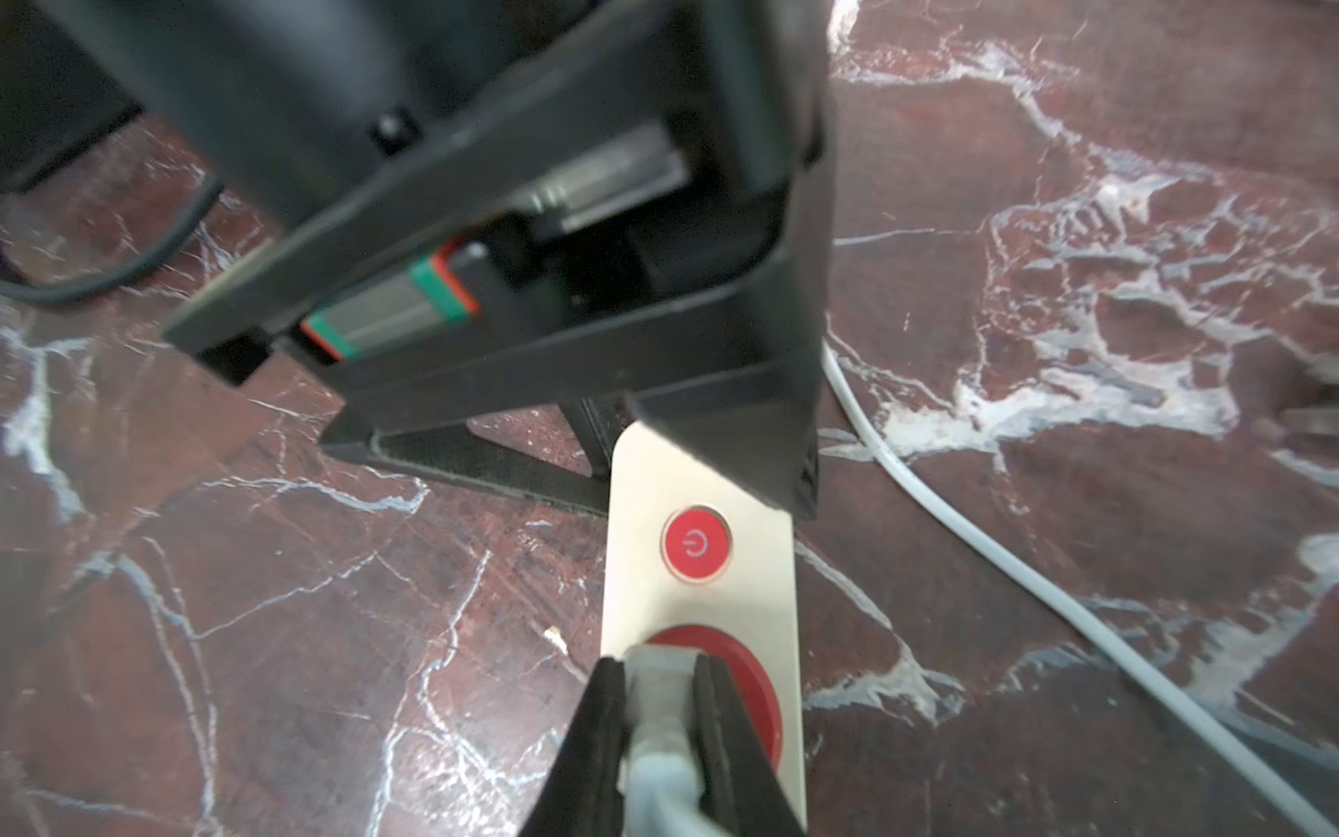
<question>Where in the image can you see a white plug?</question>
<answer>(x=656, y=688)</answer>
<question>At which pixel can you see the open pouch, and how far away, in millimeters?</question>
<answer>Can't see any open pouch</answer>
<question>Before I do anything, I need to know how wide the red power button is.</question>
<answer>17 mm</answer>
